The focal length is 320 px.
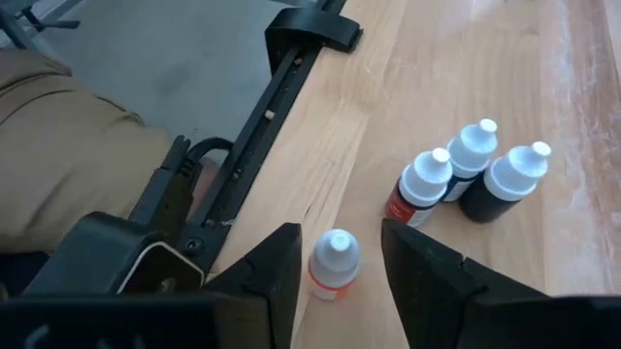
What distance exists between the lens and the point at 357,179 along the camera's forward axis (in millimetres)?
158

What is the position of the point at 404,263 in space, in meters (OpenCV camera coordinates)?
(0.025, 0.023, 0.084)

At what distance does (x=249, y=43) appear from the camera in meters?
1.47

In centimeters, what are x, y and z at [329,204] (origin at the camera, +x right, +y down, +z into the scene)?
(0.8, 1.3, 15.1)

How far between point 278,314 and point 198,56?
156.3 centimetres

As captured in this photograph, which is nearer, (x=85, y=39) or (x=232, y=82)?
(x=232, y=82)

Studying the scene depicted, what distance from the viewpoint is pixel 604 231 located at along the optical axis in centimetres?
14.5

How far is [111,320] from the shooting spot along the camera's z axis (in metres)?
0.03

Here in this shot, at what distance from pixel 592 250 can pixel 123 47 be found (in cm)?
180.3

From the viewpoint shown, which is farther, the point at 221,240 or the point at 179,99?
the point at 179,99

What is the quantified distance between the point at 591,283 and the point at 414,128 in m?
0.10

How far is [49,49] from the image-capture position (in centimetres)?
147.8

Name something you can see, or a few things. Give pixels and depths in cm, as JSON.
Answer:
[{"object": "white cap", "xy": [334, 264], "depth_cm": 9.7}, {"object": "black frame rail", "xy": [281, 98], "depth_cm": 18.7}]

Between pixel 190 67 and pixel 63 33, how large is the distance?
0.74 m

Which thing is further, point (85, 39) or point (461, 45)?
point (85, 39)

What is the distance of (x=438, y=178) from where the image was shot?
115 mm

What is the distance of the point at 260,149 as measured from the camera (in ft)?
0.55

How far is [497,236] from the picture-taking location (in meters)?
0.14
